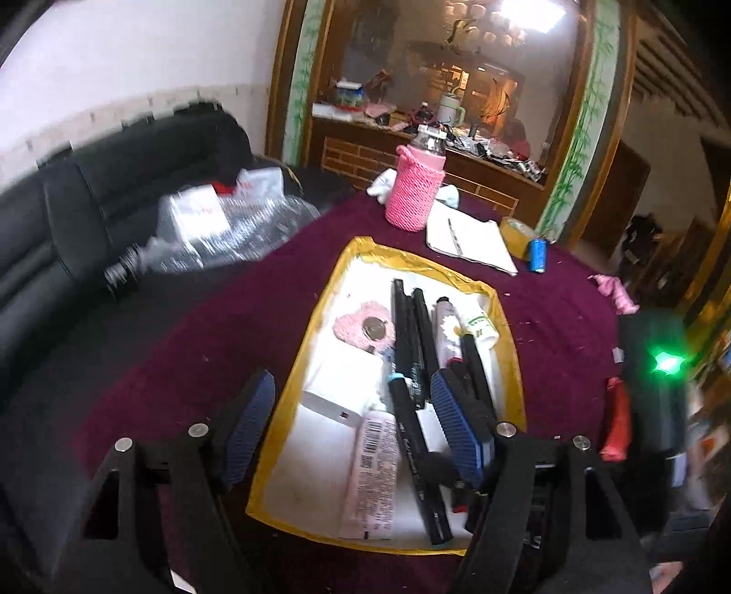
**Less than 10 in between the lens and the blue cylinder at [538, 255]? Reply YES or NO.**
NO

**Less than 15 in between the lens and the yellow-rimmed white tray at [320, 320]? Reply YES or NO.**
YES

**Less than 10 in between the lens and the pink knitted bottle cover at [414, 192]? Reply YES or NO.**
NO

**Less than 15 in between the lens and the white box at [338, 411]? Reply YES or NO.**
YES

**Less than 30 in between the lens and the white notepad at [471, 242]? Reply YES or NO.**
YES

**Less than 5 in between the lens and the white tube at [373, 471]? Reply YES or NO.**
NO

**Please tell me whether point [148, 416] or point [479, 220] is farther from the camera.**
point [479, 220]

